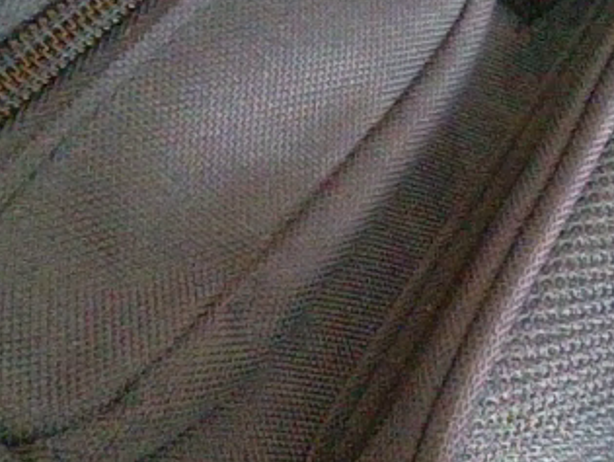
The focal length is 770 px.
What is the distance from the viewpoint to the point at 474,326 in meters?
0.099

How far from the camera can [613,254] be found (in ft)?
0.369

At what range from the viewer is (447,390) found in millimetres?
95

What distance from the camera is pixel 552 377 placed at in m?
0.102

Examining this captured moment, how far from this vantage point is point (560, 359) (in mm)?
103

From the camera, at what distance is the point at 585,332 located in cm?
10.7

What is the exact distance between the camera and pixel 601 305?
109mm

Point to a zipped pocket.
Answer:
[166,188]

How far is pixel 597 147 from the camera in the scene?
116 mm
